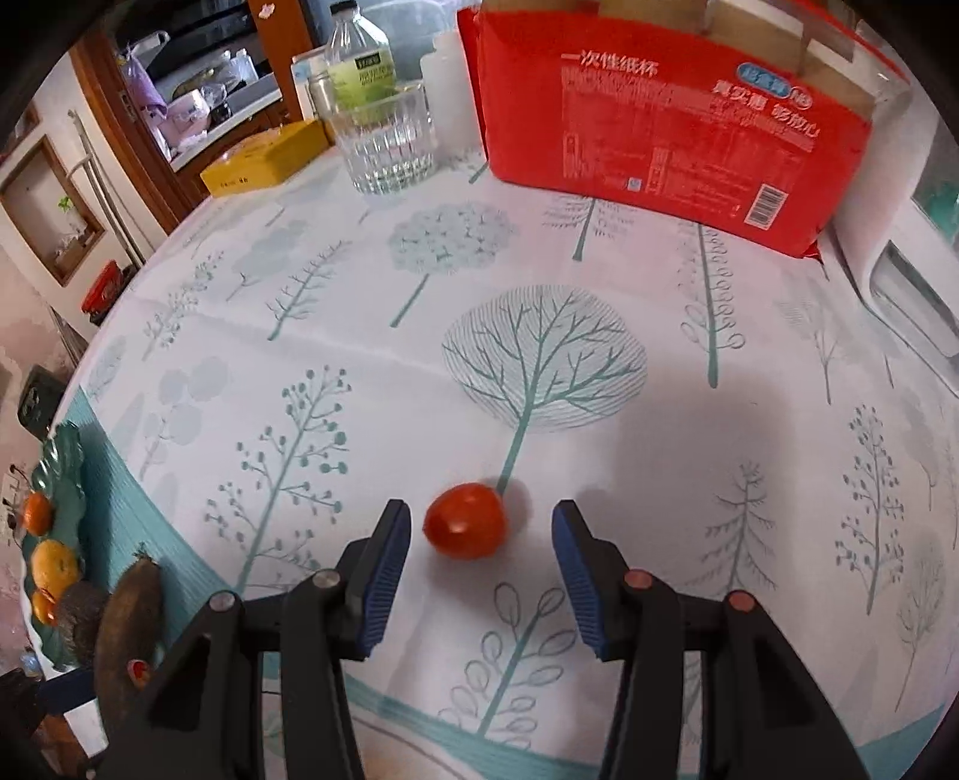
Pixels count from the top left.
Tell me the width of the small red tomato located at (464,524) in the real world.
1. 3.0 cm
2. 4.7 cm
1.
